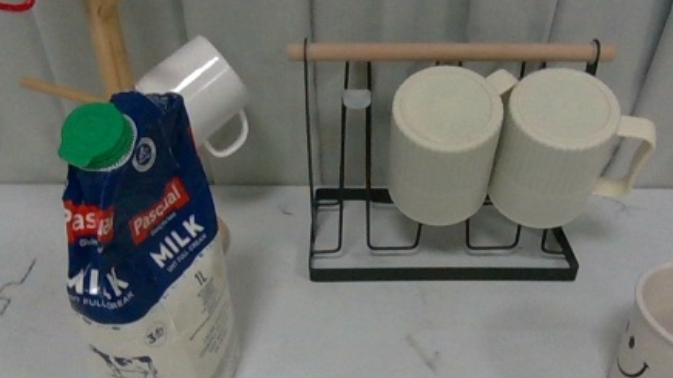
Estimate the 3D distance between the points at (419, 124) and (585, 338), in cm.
21.7
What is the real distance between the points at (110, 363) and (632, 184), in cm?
39.0
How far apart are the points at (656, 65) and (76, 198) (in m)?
0.483
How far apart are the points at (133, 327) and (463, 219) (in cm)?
29.0
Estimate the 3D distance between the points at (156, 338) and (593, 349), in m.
0.325
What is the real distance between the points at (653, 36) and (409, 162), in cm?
27.7
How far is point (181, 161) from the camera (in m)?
0.342
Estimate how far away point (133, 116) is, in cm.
29.6
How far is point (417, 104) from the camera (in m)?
0.415
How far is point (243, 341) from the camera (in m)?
0.430
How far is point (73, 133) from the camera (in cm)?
28.2
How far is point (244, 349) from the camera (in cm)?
43.0
